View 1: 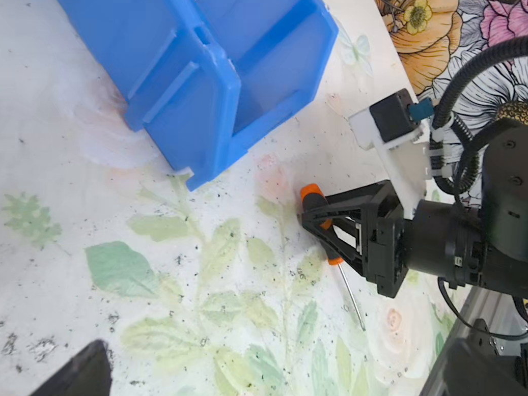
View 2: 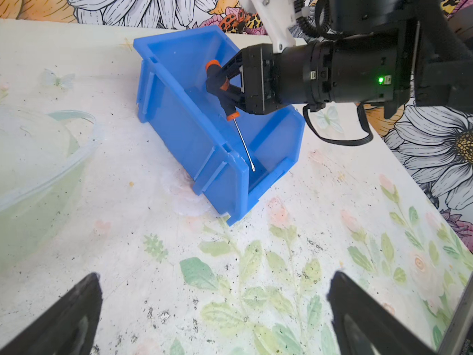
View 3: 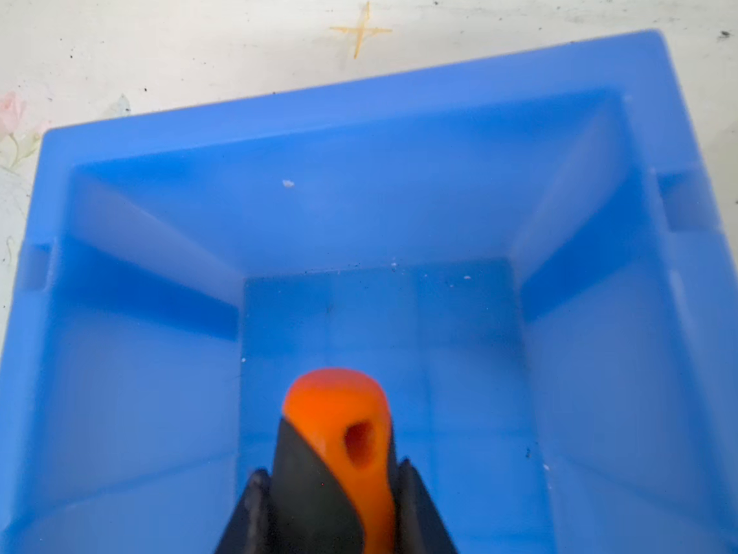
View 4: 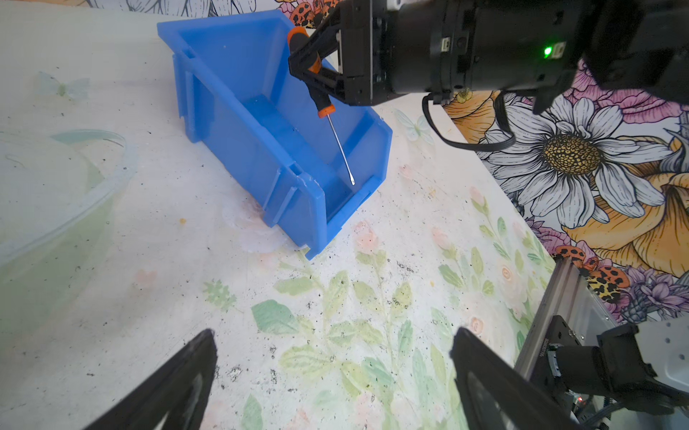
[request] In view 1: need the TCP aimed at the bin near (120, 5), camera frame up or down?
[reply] Up, in the image.
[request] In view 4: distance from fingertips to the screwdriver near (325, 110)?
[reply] That's about 21.4cm.
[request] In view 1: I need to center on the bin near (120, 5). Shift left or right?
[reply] For the bin near (120, 5), it's left.
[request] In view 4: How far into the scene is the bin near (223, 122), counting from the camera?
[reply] Looks like 25.0cm.
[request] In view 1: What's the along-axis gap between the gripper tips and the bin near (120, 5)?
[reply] Approximately 17.9cm.
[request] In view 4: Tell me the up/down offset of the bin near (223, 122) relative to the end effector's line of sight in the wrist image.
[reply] That's 4.9cm up, gripper frame.
